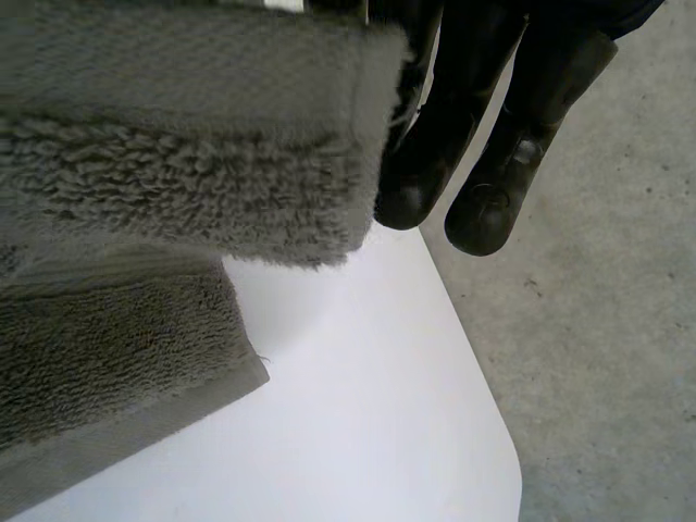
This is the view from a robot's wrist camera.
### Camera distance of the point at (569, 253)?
20.6 inches

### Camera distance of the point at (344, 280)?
15.8 inches

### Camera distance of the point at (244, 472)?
9.3 inches

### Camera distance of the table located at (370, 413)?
13.6 inches

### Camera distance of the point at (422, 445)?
15.3 inches

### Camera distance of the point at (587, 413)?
21.3 inches

